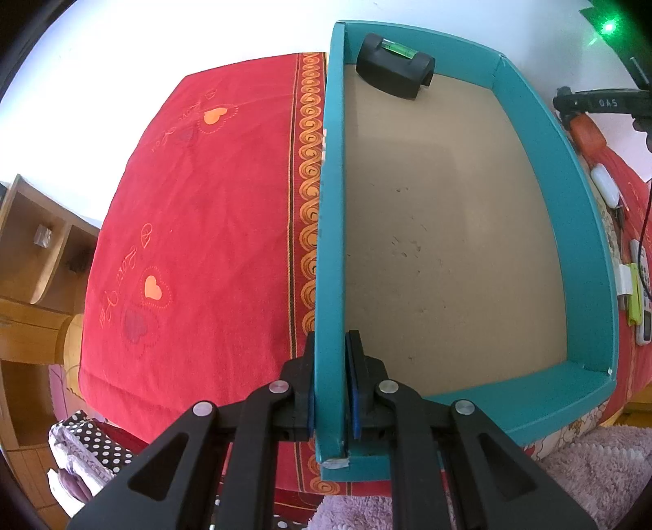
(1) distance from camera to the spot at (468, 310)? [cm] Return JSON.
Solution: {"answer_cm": 13.0}
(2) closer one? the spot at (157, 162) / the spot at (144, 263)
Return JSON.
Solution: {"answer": "spot at (144, 263)"}
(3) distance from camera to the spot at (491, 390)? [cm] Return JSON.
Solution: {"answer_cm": 11.3}
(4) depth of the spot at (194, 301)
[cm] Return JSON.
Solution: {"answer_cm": 13.9}
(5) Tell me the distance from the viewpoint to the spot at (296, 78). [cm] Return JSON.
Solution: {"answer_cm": 18.8}
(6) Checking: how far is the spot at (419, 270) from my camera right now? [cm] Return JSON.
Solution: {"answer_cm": 13.8}
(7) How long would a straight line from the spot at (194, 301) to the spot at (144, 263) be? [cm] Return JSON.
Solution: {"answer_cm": 6.0}
